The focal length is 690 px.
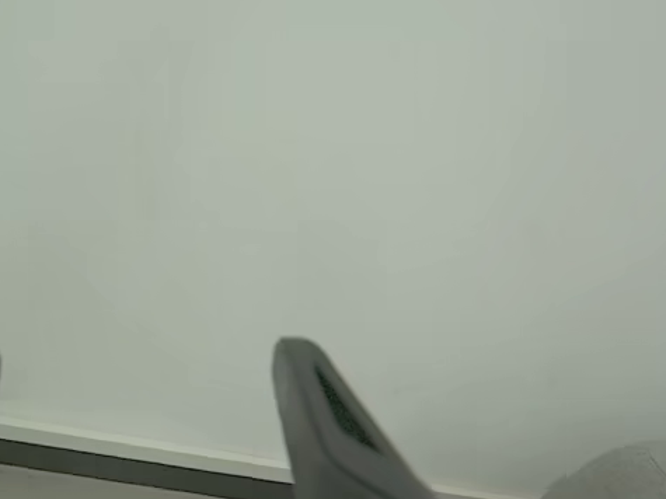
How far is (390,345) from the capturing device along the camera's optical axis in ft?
2.77

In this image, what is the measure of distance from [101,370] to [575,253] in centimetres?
54.6

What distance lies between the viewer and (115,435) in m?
0.78

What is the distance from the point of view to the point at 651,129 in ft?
2.73

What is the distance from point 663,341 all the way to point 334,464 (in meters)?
0.96

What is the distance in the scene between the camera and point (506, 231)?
829 mm

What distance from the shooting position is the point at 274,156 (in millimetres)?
709

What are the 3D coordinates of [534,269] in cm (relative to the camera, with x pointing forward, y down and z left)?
(86.0, 2.6, -21.7)

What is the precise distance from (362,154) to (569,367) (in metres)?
0.40

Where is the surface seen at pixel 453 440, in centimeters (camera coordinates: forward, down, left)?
(93.5, 24.7, -15.0)

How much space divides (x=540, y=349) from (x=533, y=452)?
162 millimetres

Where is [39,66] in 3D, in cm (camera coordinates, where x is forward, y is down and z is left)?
(60.0, -17.3, 26.4)

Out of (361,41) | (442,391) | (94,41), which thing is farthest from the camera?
(442,391)

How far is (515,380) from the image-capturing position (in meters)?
0.92

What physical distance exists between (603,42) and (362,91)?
0.782ft

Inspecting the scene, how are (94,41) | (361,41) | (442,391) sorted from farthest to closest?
(442,391)
(361,41)
(94,41)

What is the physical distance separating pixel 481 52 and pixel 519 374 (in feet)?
1.30

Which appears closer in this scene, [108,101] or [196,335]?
[108,101]

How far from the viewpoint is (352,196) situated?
0.75m

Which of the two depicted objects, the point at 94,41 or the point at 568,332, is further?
the point at 568,332

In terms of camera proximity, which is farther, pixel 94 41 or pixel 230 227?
pixel 230 227

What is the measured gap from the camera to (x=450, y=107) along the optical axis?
2.465 feet

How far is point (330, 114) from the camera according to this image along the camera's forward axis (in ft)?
2.33
